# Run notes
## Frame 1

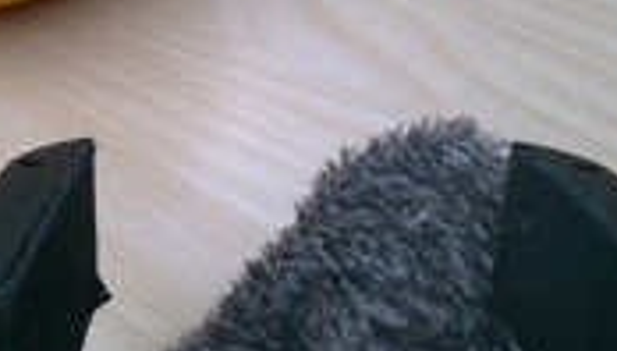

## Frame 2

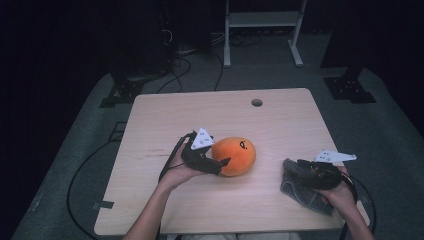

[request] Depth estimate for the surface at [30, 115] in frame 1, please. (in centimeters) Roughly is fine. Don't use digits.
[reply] twenty centimetres
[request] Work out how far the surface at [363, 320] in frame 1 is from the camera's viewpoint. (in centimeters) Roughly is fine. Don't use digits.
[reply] twelve centimetres
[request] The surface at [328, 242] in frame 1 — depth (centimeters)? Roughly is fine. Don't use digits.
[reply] thirteen centimetres
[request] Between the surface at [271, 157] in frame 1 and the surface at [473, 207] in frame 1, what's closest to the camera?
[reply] the surface at [473, 207] in frame 1
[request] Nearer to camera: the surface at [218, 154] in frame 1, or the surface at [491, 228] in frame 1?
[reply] the surface at [491, 228] in frame 1
